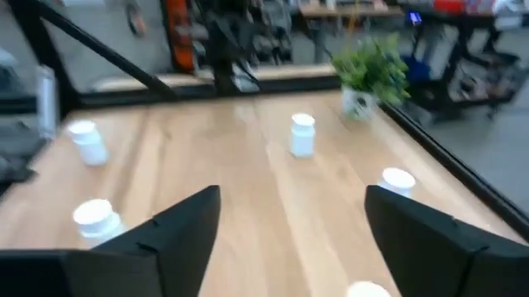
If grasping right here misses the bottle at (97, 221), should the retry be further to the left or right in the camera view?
Left.

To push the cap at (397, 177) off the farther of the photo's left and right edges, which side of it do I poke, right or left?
Right.

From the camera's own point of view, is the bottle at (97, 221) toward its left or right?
Left.

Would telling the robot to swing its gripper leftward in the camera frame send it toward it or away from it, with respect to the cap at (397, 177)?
Away from it.

